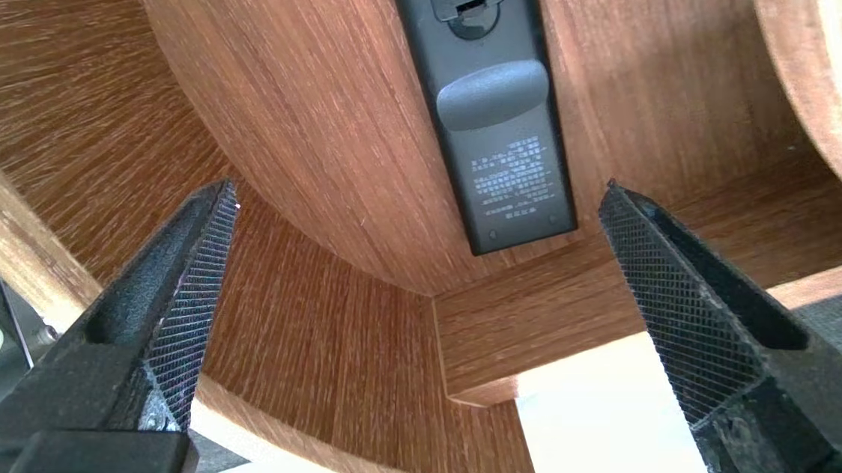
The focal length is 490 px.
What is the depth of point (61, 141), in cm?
13.5
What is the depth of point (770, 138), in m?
0.211
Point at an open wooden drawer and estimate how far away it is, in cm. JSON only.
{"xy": [311, 70], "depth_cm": 20.0}
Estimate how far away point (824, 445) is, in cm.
6.1
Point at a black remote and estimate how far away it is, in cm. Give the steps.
Position in the image: (491, 108)
Endpoints: (425, 96), (548, 64)
Apparent size = sqrt((548 - 425)^2 + (96 - 64)^2) = 127 px
True size ≈ 4.8 cm
Distance from the camera = focal length * true size / apparent size = 490 * 4.8 / 127 = 18.5 cm
